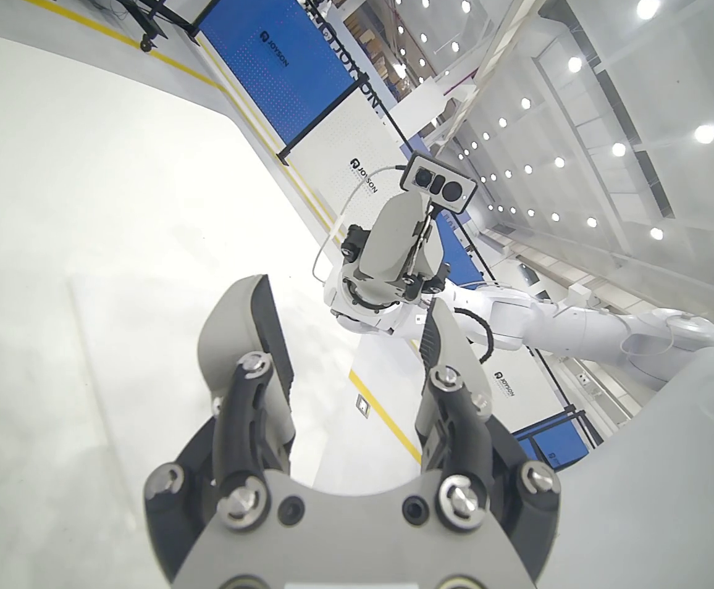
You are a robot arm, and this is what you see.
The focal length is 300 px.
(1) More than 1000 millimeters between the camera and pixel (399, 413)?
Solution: yes
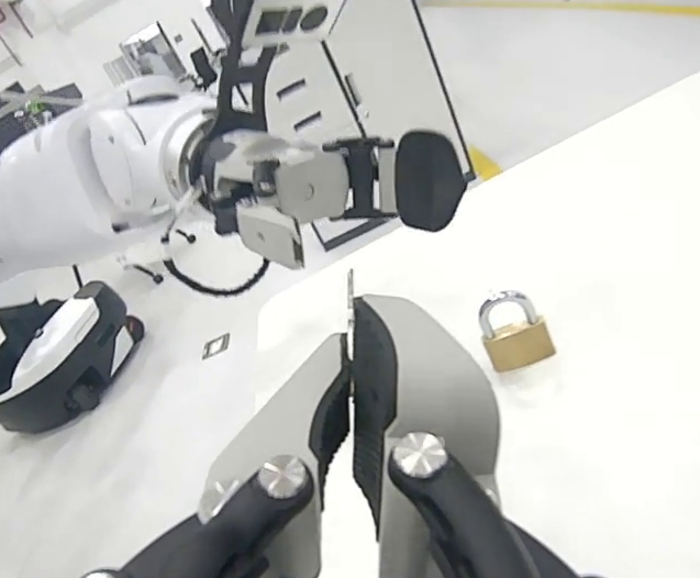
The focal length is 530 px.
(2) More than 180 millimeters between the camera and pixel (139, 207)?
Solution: yes
